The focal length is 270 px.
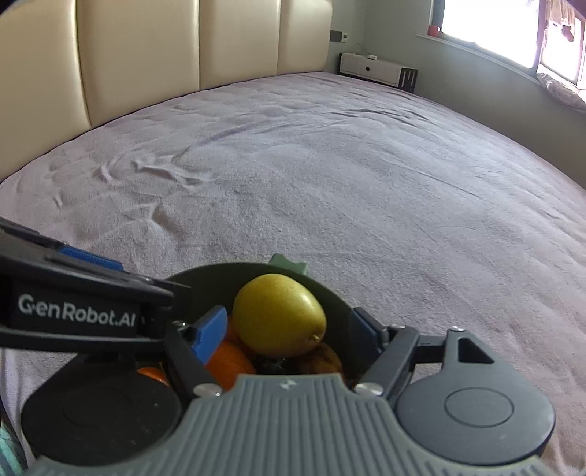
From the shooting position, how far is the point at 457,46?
50.51 inches

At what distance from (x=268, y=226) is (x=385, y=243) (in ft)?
0.504

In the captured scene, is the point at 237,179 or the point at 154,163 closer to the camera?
the point at 237,179

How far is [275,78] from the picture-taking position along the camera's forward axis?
3.743ft

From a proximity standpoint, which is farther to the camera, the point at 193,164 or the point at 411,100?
the point at 411,100

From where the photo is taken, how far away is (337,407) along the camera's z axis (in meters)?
0.052

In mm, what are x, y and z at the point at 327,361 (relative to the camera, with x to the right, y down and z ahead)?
(27, 81, 180)

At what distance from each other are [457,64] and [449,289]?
201.2 cm

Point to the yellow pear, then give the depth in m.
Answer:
[279,315], 0.171 m

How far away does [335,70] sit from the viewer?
1.654 m

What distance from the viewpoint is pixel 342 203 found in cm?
40.5

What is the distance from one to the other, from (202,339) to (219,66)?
1.161 meters

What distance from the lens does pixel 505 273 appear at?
12.24 inches

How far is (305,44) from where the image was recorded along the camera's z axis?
1195mm

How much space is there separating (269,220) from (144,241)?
16.8 centimetres

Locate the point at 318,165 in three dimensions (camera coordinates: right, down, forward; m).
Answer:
(0.053, -0.149, 0.490)

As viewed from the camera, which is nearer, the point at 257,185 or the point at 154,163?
the point at 257,185

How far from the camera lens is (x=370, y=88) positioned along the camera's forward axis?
114.7 centimetres
